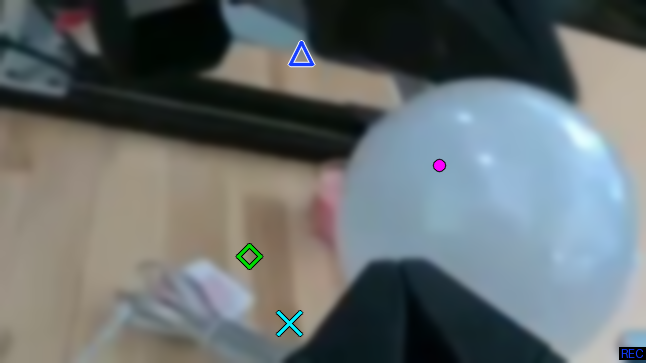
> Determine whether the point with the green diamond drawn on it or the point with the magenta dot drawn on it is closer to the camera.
the point with the magenta dot drawn on it
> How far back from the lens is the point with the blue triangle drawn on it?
approx. 0.805 meters
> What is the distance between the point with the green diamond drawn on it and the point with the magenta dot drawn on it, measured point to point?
approx. 0.402 meters
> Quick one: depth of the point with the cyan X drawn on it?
approx. 0.488 meters
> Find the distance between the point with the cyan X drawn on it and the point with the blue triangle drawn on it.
approx. 0.394 meters
